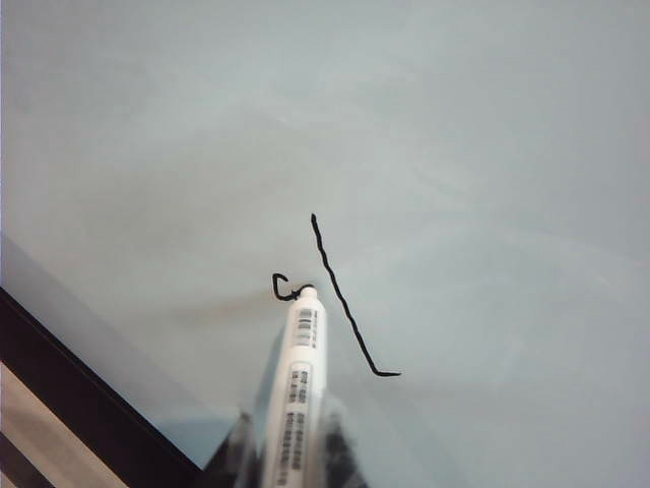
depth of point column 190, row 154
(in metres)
0.206 m
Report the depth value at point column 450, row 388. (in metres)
0.179 m
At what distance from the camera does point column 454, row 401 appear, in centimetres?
18.0 cm
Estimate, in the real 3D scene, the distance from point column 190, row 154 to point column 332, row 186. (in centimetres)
7.2 cm
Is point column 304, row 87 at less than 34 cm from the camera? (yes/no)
Yes
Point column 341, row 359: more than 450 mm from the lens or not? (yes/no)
No
